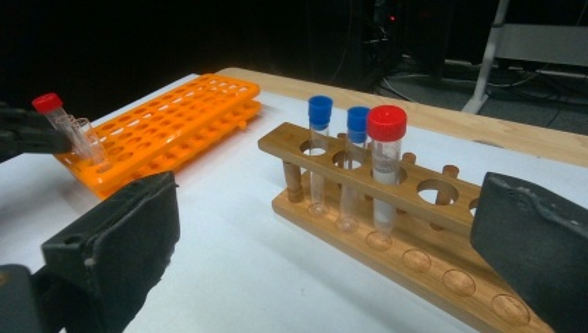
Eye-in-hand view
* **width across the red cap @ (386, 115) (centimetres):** 1.9
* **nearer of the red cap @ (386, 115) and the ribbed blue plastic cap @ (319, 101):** red cap
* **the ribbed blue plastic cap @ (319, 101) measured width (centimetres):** 1.4
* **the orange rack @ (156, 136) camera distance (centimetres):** 34.8
